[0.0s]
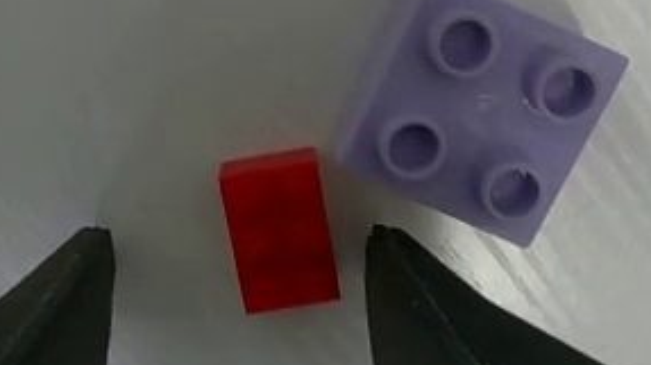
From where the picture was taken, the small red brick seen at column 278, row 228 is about 14.2 centimeters away.
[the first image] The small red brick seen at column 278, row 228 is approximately 1.6 centimeters in width.
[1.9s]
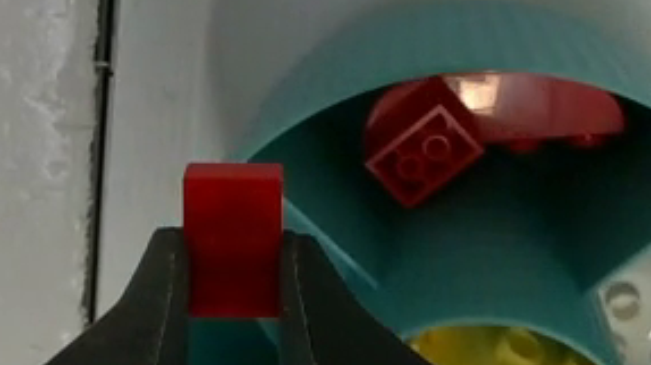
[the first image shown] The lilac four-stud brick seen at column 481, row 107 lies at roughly 12.5 centimeters from the camera.
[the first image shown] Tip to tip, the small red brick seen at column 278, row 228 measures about 2.5 centimeters.
